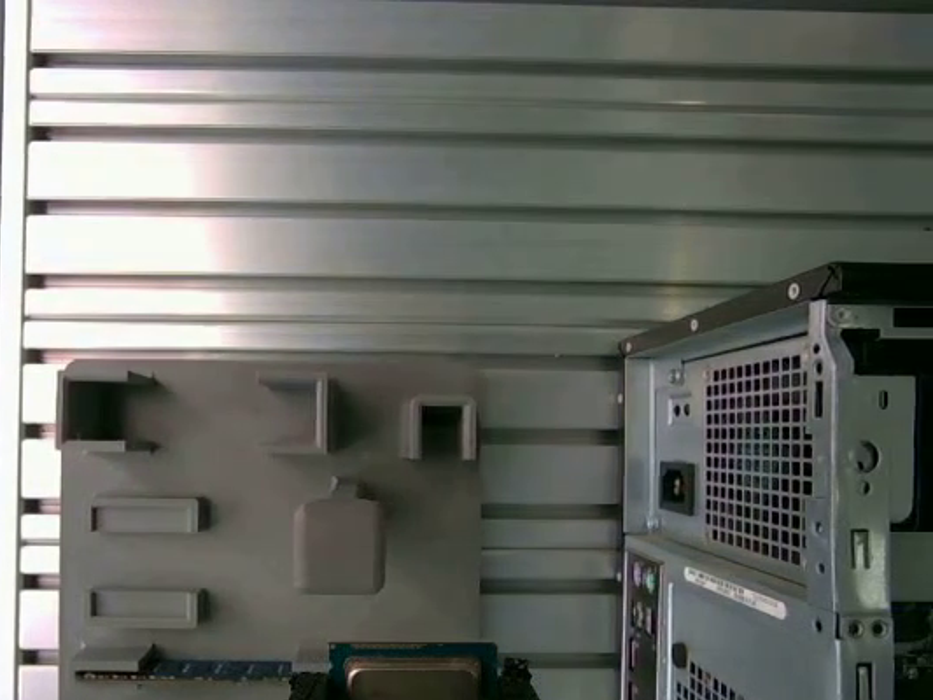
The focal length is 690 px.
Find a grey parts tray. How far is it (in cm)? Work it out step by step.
Position in the image: (261, 515)
Edges: (62, 560), (479, 558)
Size in the image = sqrt((479 - 62)^2 + (560 - 558)^2) = 417 px
Physical size ≈ 21.7 cm
Depth = focal length * physical size / size in the image = 690 * 21.7 / 417 = 35.9 cm
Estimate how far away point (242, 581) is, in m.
0.36
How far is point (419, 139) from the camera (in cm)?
37.0
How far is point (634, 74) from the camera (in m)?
0.37
